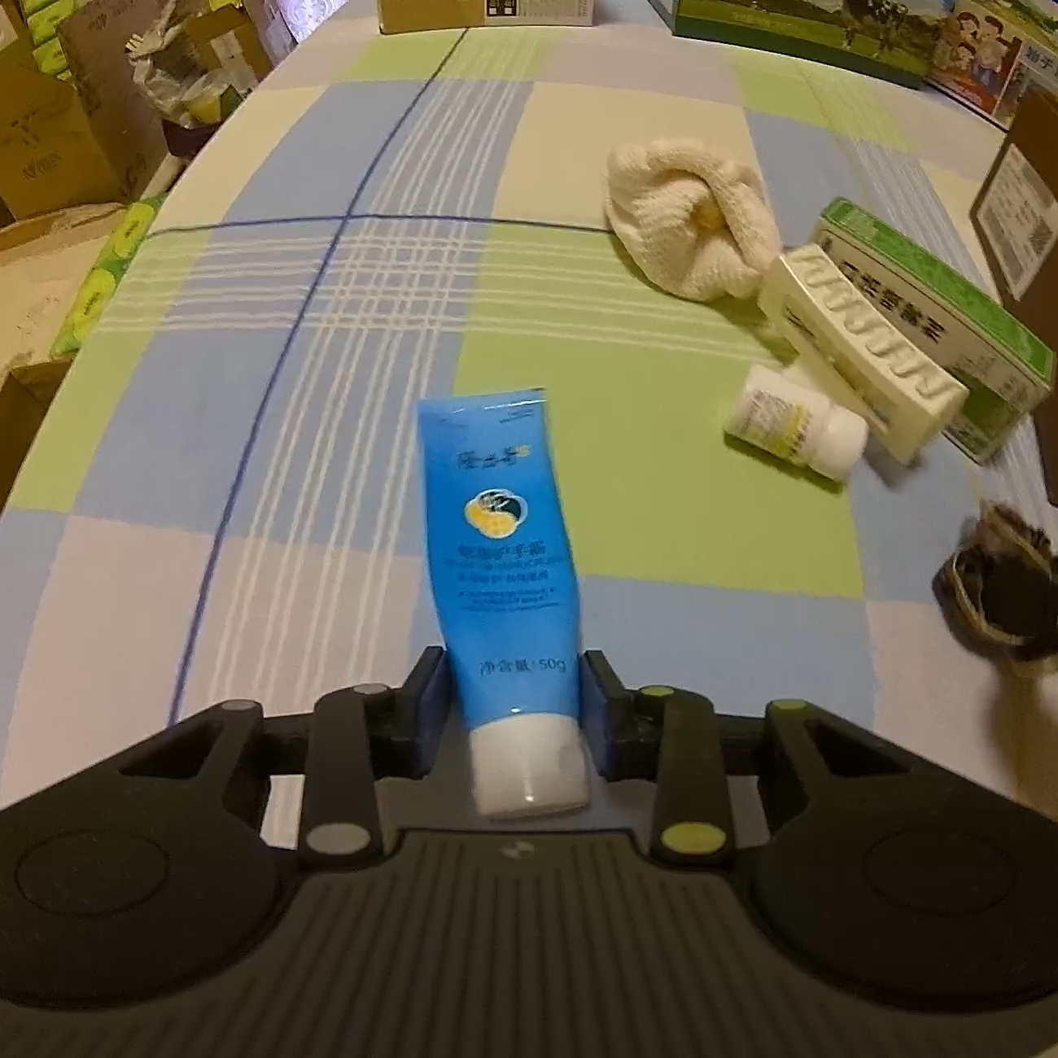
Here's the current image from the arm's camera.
(1) Give me the width of the blue hand-cream tube, please. Give it in cm. No need to be exact.
Solution: 4 cm
(2) How far is the cream knitted cloth from where the picture was taken, in cm? No need to be exact.
Solution: 21 cm
(3) What's the camera depth reading for the scrunchie, in cm? No need to be exact.
Solution: 17 cm
